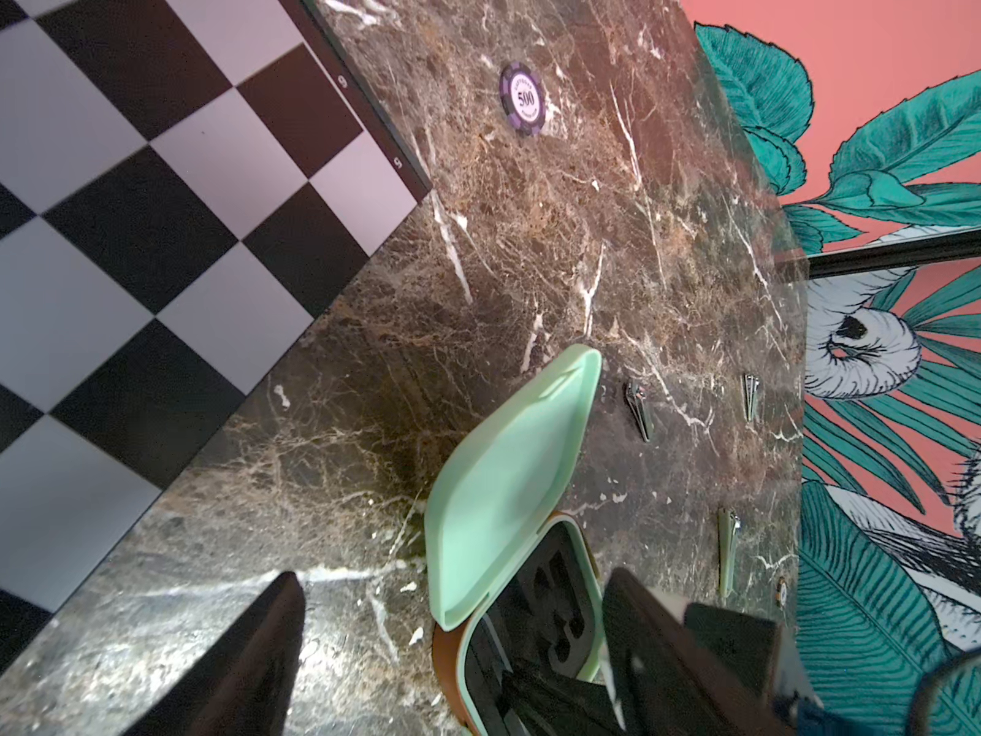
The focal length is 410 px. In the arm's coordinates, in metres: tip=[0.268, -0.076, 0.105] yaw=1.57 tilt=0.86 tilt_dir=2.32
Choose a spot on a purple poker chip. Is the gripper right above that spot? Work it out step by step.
Purple poker chip: pixel (523, 99)
Going straight down, the gripper lands at: (302, 507)
Error right in the image ≈ 0.127 m
Error up in the image ≈ 0.209 m
Image right, in the arm's axes = (cos(yaw), sin(yaw)) = (cos(1.57), sin(1.57)) = (0.001, 1.000)
Image up, in the arm's axes = (-sin(yaw), cos(yaw)) = (-1.000, 0.001)
Move = error right × image right + error up × image up = 0.127 × (0.001, 1.000) + 0.209 × (-1.000, 0.001) = (-0.209, 0.127) m
New position = tip + move = (0.268, -0.076) + (-0.209, 0.127) = (0.059, 0.051) m
Length of the move = √((-0.209)² + 0.127²) = 0.245 m
Lined up (within 0.02 m)? 0.245 ≥ 0.02, so no
